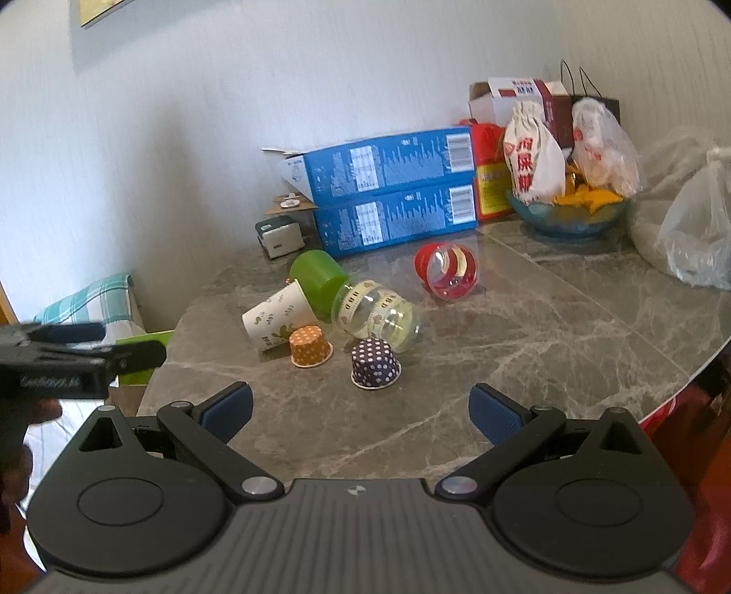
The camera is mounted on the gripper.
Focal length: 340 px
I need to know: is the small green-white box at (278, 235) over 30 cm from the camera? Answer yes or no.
Yes
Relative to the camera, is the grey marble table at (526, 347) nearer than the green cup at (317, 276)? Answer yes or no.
Yes
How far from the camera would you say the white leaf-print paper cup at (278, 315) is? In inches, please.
15.1 in
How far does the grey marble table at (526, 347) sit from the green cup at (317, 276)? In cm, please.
27.0 cm
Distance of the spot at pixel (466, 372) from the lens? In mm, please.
310 mm
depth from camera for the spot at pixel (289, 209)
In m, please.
0.586 m
